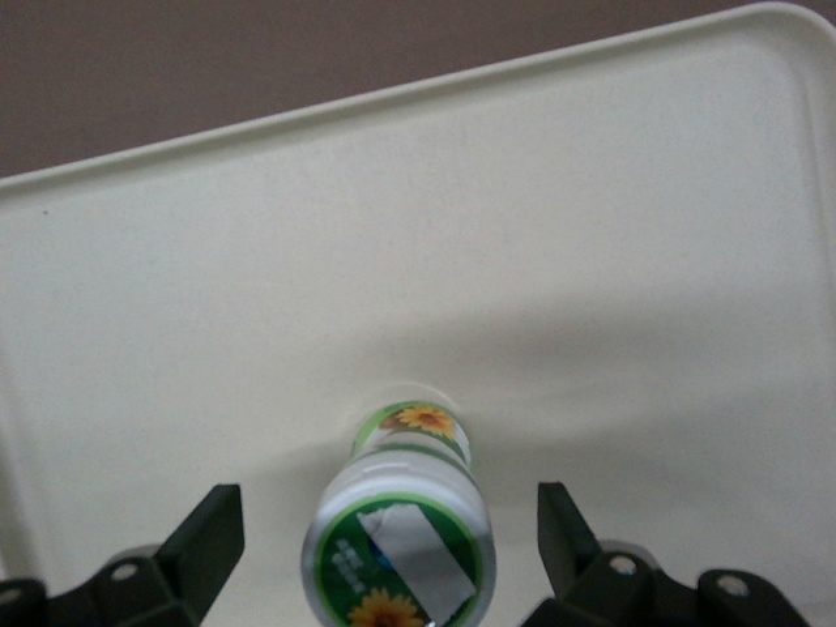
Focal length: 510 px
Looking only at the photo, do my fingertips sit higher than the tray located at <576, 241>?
no
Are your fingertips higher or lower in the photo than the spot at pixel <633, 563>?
higher
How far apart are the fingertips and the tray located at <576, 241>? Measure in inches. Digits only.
4.9
